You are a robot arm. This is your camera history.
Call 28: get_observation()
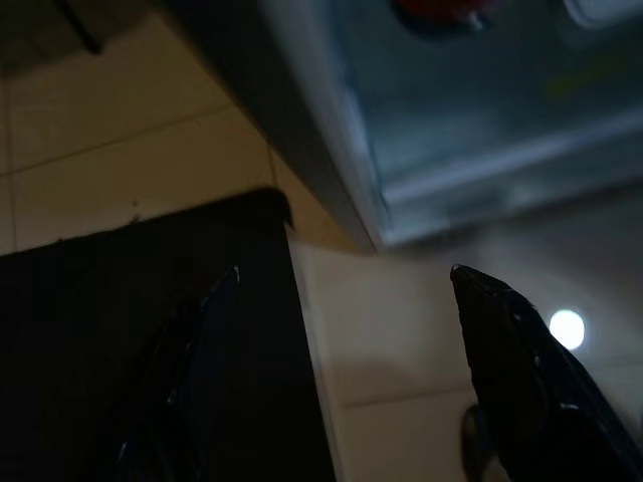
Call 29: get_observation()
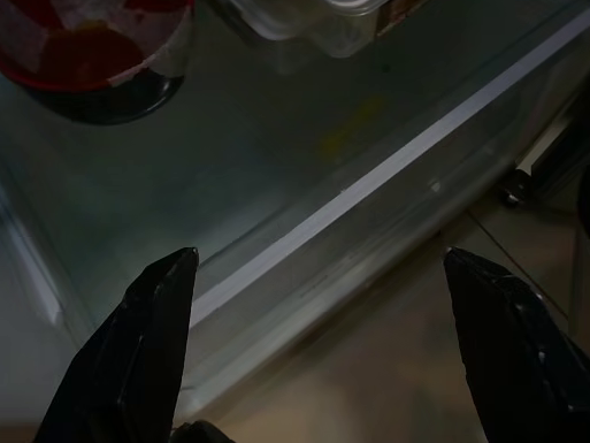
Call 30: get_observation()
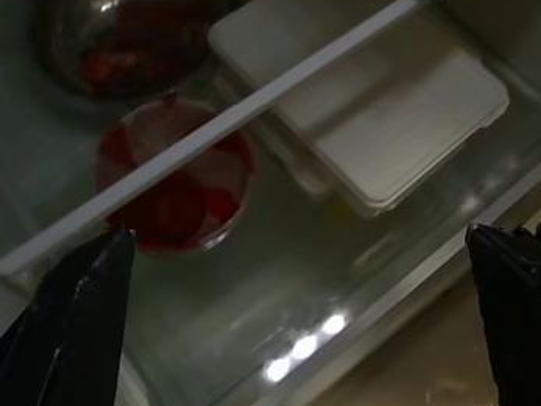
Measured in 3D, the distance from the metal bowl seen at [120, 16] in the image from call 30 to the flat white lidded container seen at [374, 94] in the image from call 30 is 223 millimetres.
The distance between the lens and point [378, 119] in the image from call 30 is 434 millimetres.
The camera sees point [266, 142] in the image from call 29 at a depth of 347 millimetres.
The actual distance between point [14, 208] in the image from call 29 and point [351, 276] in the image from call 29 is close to 303 millimetres.
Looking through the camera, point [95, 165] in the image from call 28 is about 853 millimetres away.
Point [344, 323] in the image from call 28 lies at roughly 657 millimetres from the camera.
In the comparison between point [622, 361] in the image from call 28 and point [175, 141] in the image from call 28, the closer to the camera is point [622, 361] in the image from call 28.
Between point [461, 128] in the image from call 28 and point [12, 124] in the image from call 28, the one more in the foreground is point [461, 128] in the image from call 28.
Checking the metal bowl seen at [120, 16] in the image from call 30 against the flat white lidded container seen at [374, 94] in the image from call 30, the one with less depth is the flat white lidded container.
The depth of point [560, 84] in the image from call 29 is 394 millimetres.
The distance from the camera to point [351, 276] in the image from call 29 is 472 millimetres.
